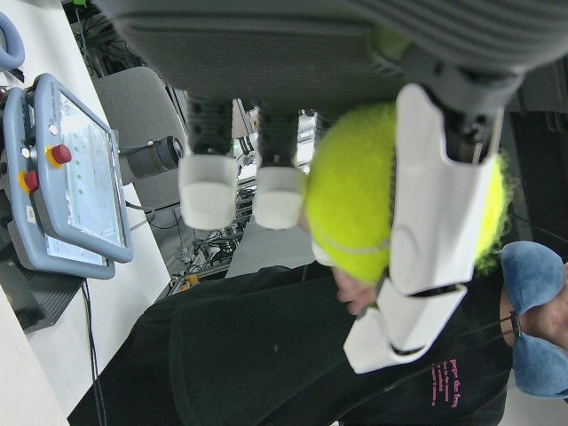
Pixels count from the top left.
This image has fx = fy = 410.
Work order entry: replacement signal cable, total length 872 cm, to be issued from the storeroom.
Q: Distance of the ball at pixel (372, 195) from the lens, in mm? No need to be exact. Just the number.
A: 106
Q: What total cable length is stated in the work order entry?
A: 872 cm
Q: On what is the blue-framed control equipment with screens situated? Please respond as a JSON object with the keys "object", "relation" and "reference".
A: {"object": "blue-framed control equipment", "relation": "on", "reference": "white table"}
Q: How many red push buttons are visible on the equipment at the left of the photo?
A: Two red buttons
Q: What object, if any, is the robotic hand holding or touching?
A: The robotic hand is holding a yellow tennis ball.
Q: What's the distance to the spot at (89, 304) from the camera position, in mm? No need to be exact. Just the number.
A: 877
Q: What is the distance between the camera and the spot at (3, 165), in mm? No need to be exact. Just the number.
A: 601
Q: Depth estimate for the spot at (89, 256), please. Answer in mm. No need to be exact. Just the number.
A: 754
